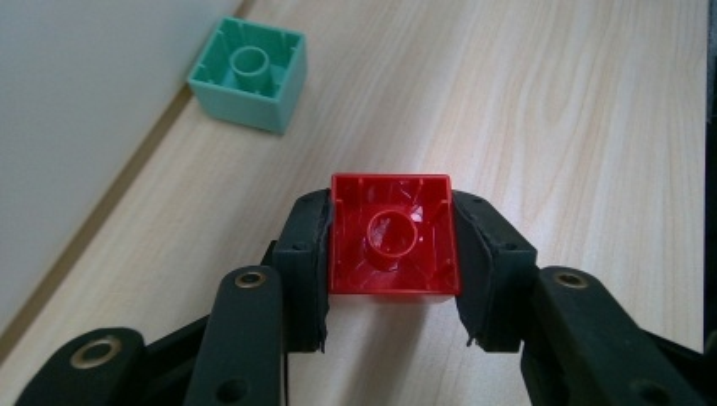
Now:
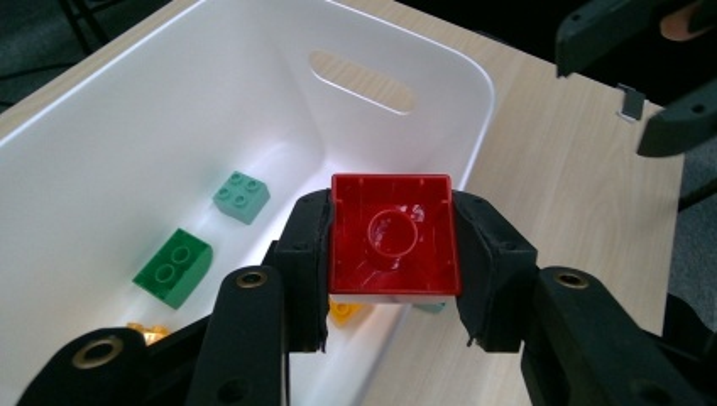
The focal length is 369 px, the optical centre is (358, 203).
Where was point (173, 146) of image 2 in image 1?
out of view
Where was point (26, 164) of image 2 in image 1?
out of view
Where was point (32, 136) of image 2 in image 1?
out of view
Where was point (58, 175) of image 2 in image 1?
out of view
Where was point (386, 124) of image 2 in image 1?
out of view
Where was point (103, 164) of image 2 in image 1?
out of view
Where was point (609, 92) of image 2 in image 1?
out of view
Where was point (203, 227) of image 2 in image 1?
out of view
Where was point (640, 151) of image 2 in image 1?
moved
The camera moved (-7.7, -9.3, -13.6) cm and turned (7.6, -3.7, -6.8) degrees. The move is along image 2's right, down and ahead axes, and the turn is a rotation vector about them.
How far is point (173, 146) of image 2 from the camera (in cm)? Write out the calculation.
Match in image 1: out of view, so can't triangulate
Estimated depth ≈ 24.7 cm
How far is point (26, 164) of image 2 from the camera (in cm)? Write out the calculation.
Match in image 1: out of view, so can't triangulate
Estimated depth ≈ 16.9 cm
